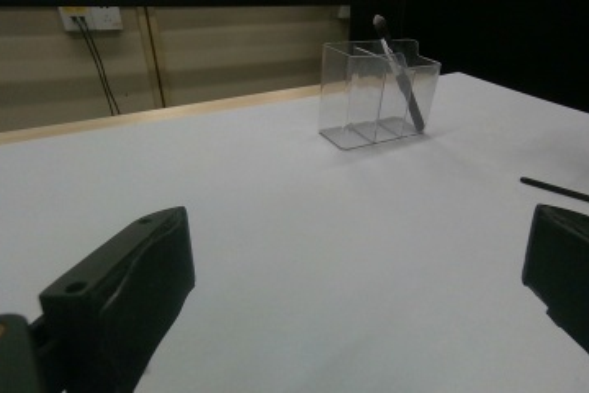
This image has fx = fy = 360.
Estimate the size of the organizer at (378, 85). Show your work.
True span: about 13.0 cm
Edges: (321, 94), (432, 94)
Span in the image = 432 - 321 = 111 px
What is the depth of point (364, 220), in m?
0.29
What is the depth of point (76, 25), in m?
1.15
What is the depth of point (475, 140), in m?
0.44
